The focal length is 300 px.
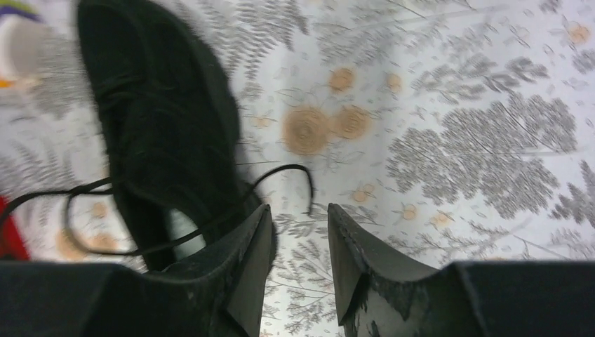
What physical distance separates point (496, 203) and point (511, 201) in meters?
0.01

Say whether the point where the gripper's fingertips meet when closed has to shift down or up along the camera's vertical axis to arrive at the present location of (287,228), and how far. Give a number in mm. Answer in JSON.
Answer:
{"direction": "down", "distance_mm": 37}

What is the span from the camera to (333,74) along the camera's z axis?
0.27 meters

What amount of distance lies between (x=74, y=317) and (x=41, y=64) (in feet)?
1.26

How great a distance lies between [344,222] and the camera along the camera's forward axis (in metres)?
0.12

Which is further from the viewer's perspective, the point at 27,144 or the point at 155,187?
the point at 27,144

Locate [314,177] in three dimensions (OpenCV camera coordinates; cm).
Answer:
(1.3, 0.6, 28.5)

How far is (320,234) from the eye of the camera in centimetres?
29.3

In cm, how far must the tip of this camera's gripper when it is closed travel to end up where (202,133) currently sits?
12.4

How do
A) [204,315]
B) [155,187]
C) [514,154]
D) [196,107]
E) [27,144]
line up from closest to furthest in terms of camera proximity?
[204,315]
[155,187]
[196,107]
[514,154]
[27,144]

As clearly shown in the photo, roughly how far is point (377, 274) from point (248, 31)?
26.3 cm

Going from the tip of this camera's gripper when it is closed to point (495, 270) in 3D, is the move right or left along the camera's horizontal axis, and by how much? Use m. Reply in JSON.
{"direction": "right", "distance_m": 0.022}

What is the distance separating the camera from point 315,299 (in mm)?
305

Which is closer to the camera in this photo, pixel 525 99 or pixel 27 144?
pixel 525 99

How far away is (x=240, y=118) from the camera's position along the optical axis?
0.28 metres

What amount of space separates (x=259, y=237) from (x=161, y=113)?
0.15m

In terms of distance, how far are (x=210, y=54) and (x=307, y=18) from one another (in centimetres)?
9.4

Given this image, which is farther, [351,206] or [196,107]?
[351,206]

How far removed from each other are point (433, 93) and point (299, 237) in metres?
0.18

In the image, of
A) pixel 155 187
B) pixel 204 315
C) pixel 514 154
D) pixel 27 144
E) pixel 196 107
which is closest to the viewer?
pixel 204 315

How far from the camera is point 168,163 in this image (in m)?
0.21

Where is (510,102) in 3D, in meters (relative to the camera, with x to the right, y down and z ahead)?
(0.177, -0.059, 0.253)

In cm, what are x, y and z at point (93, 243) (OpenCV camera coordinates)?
(-22.7, 7.9, 32.9)

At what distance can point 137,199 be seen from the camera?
20.5 cm

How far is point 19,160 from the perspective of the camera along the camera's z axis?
1.066 ft

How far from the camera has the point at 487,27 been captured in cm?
24.6

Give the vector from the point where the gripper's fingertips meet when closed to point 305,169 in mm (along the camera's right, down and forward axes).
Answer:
(6, -21, 136)
